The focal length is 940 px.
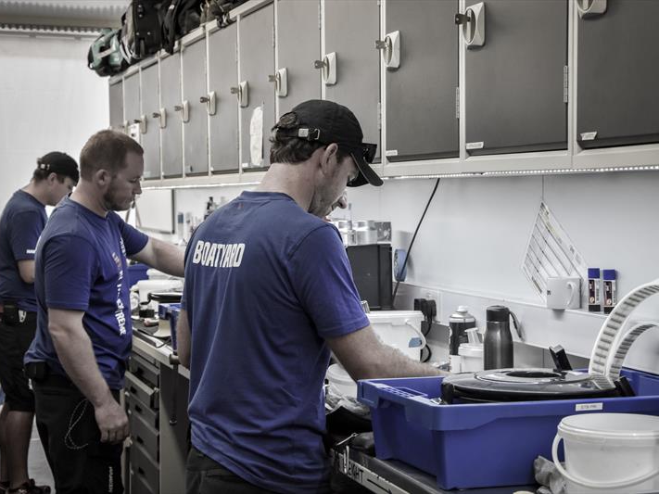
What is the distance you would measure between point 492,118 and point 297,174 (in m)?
0.56

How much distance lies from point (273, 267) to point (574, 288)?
3.28 ft

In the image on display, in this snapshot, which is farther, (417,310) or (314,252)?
(417,310)

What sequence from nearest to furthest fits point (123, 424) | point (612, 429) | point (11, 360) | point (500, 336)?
point (612, 429), point (500, 336), point (123, 424), point (11, 360)

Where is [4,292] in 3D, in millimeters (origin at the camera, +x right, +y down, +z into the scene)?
(-1552, 217, 4474)

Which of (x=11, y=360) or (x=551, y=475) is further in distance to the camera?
(x=11, y=360)

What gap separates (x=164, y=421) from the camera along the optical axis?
3502 mm

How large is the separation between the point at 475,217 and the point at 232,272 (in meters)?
1.32

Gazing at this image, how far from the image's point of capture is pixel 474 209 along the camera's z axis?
10.0 feet

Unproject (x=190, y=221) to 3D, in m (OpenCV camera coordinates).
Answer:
(-0.87, -0.16, 5.88)

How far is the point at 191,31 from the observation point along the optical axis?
15.2 ft

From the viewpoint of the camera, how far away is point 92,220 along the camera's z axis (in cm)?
294

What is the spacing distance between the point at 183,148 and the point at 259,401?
3043 mm

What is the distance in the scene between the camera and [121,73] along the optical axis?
601cm

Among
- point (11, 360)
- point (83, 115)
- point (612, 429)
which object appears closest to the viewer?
point (612, 429)

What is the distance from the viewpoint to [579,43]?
1972 millimetres

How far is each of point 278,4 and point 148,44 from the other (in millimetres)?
1779

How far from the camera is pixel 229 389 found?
195 cm

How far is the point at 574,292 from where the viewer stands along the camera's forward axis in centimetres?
252

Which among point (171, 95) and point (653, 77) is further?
point (171, 95)

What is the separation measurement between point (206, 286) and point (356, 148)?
0.45 meters

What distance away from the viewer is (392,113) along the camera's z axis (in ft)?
9.13

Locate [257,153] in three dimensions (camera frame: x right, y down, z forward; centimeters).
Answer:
(-29, -38, 377)
